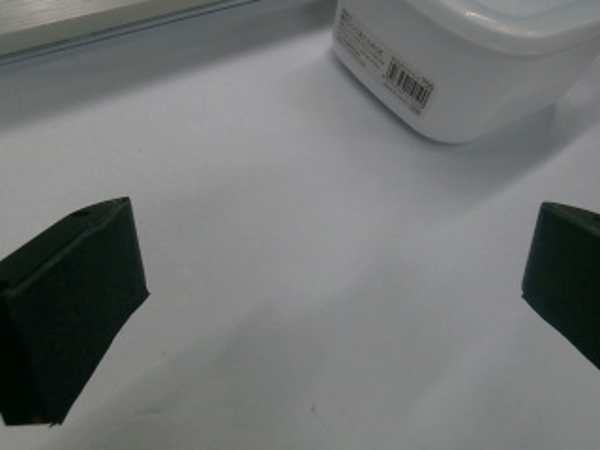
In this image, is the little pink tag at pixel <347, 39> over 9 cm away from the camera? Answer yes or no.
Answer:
Not visible
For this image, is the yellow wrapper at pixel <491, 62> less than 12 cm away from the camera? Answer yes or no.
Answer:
Not in the image
